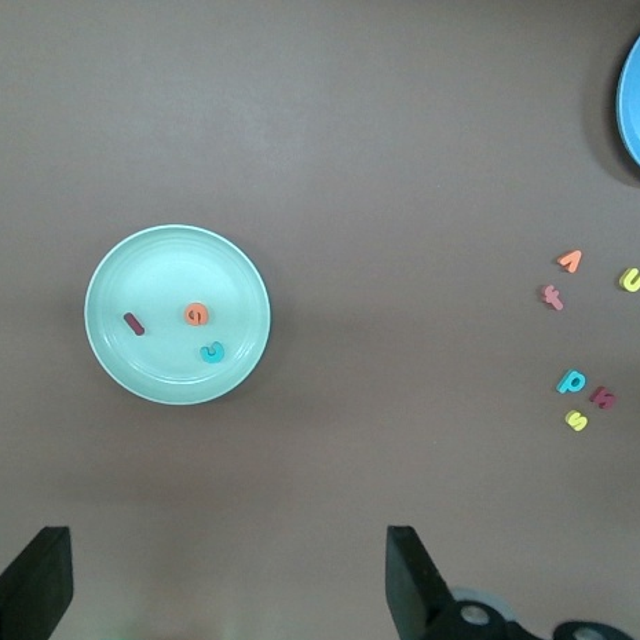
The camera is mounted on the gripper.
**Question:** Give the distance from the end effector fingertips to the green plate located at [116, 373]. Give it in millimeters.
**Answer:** approx. 449 mm

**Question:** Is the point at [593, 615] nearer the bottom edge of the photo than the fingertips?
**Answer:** yes

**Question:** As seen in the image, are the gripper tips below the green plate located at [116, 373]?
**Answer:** yes

